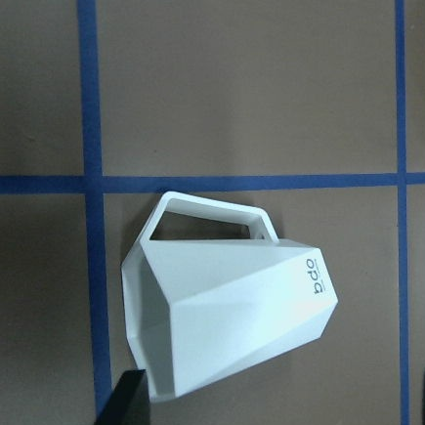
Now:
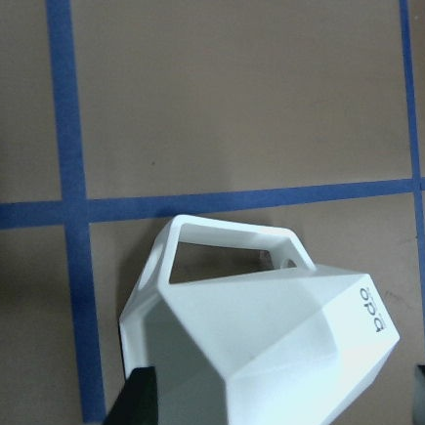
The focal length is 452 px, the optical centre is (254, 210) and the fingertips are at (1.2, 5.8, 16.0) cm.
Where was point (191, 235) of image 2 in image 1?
[176, 207]
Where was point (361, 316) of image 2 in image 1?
[304, 279]
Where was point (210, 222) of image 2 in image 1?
[193, 198]
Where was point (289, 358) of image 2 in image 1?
[226, 299]
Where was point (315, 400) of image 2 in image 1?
[246, 332]
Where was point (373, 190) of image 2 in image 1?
[355, 181]
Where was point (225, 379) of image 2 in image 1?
[169, 305]
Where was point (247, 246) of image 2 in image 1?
[228, 220]
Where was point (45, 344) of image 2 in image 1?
[66, 279]
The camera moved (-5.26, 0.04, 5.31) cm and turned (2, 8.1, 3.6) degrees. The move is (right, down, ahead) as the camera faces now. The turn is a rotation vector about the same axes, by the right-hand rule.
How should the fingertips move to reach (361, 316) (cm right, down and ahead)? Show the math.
Match in image 1: (304, 279)
Lens distortion: small
With the camera's turn undone = (304, 279) rotated by (-2, -8.1, -3.6) degrees = (245, 293)
Shift in x = 245 - 361 = -116 px
Pixels from centre = 245 - 254 = -9 px
Depth = (focal length * move right - pixels from centre * move ahead) / shift = (452 * (-5.26) - (-9) * 5.31) / (-116) = (-2377.52 - (-47.79)) / (-116) = -2329.73 / (-116) = 20.1 cm
Right of the camera = (x - centre x) * depth / focal length = (361 - 254) * 20.1 / 452 = 4.8 cm
Down from the camera = (y - centre y) * depth / focal length = (316 - 210) * 20.1 / 452 = 4.7 cm
From the fingertips = (right, down, depth) - fingertips = (4.8, 4.7, 20.1) - (1.2, 5.8, 16.0) = (3.6, -1.1, 4.1) cm
Would closing now pinch that exact spot? no
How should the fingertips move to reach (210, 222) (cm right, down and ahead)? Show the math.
Match in image 1: (193, 198)
Lens distortion: small
With the camera's turn undone = (193, 198) rotated by (-2, -8.1, -3.6) degrees = (126, 220)
Shift in x = 126 - 210 = -84 px
Pixels from centre = 126 - 254 = -128 px
Depth = (focal length * move right - pixels from centre * move ahead) / shift = (452 * (-5.26) - (-128) * 5.31) / (-84) = (-2377.52 - (-679.68)) / (-84) = -1697.84 / (-84) = 20.2 cm
Right of the camera = (x - centre x) * depth / focal length = (210 - 254) * 20.2 / 452 = -2.0 cm
Down from the camera = (y - centre y) * depth / focal length = (222 - 210) * 20.2 / 452 = 0.5 cm
From the fingertips = (right, down, depth) - fingertips = (-2.0, 0.5, 20.2) - (1.2, 5.8, 16.0) = (-3.2, -5.3, 4.2) cm
Would closing now pinch that exact spot? no
